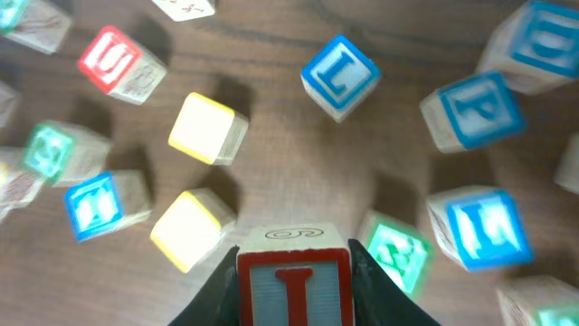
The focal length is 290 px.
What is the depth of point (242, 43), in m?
0.19
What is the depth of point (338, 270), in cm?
7.6
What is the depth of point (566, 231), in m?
0.16
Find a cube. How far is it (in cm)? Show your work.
Position in the image: (340, 75)
Edge pixels: (317, 55), (362, 100)
Size in the image = sqrt((362 - 317)**2 + (100 - 55)**2) = 64 px
True size ~ 3.3 cm
Distance = focal length * true size / size in the image = 290 * 3.3 / 64 = 15.0 cm
